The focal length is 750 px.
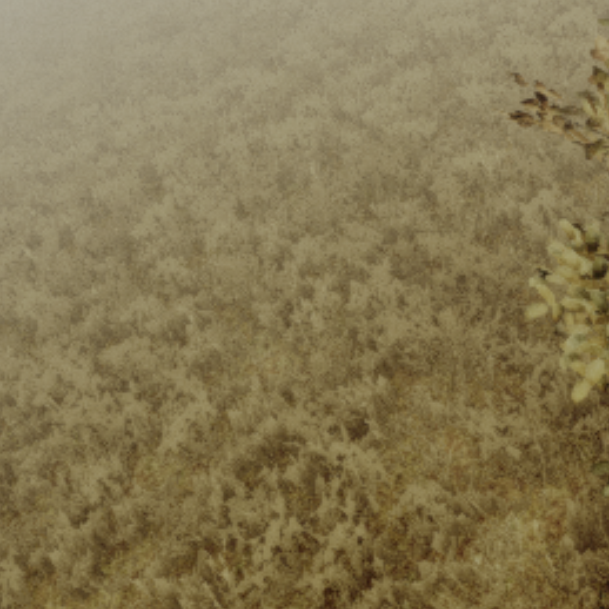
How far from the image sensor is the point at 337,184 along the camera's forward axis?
8.21m

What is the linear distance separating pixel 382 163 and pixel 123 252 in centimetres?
328

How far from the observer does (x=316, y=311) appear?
21.9 feet

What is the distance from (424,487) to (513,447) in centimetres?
63

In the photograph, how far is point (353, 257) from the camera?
6915 mm

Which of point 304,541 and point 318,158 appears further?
point 318,158

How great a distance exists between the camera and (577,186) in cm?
714

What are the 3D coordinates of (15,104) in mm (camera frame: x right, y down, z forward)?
(-5535, -3786, 13532)

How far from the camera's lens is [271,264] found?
301 inches

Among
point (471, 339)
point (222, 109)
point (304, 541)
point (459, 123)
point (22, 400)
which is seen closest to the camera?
point (304, 541)

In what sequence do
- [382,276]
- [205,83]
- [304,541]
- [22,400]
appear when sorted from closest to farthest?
1. [304,541]
2. [382,276]
3. [22,400]
4. [205,83]

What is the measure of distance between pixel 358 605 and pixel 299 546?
976 millimetres

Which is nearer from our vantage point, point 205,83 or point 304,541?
point 304,541

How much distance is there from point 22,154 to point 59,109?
1.72 m

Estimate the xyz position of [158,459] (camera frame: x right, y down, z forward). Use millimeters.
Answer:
(-1258, 1239, 6767)

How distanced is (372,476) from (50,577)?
2816 millimetres

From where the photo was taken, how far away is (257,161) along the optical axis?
8526 millimetres

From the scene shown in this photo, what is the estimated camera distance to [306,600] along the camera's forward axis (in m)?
5.48

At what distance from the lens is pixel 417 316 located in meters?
6.17

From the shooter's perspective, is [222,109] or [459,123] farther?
[222,109]

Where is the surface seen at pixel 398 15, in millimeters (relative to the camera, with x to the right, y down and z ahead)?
(1369, -4158, 10335)

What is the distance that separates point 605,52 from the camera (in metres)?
4.02

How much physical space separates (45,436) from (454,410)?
12.6 feet
